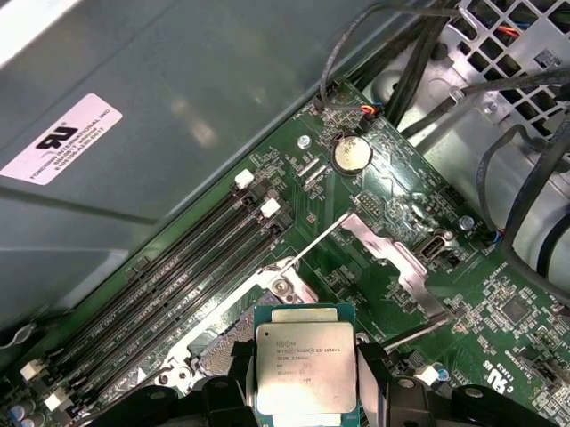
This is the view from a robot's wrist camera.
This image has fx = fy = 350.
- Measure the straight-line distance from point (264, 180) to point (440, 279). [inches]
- 4.4 inches
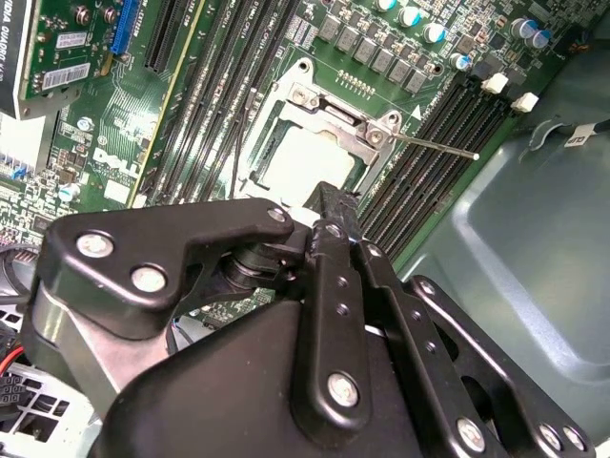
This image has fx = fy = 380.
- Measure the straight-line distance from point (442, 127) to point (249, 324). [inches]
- 6.9 inches
